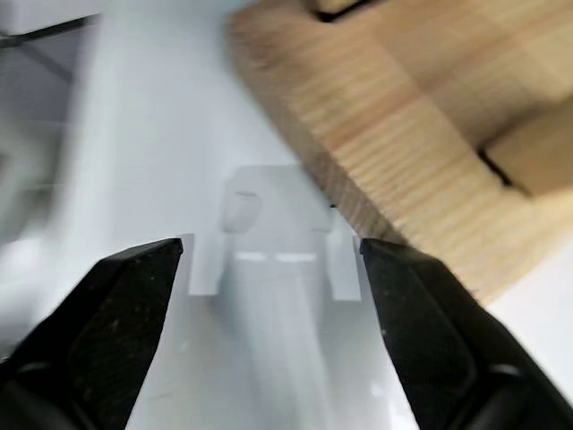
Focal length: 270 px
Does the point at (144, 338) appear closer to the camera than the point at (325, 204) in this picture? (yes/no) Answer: Yes.
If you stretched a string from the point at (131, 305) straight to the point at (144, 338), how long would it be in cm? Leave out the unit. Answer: 1.2
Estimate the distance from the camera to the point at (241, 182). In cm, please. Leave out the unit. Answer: 12.3
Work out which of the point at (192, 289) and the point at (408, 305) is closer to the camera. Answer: point at (408, 305)
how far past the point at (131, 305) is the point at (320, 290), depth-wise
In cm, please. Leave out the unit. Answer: 3.9
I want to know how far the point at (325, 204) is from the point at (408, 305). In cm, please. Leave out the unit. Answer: 6.0
